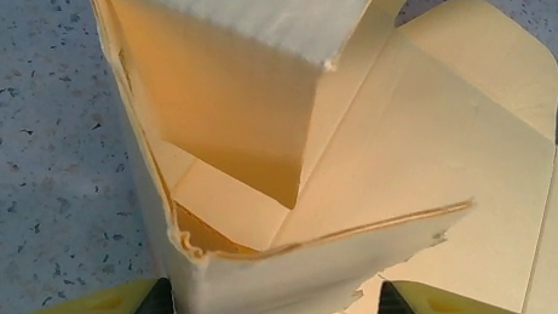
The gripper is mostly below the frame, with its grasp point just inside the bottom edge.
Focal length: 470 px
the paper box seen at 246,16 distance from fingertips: 2.2 in
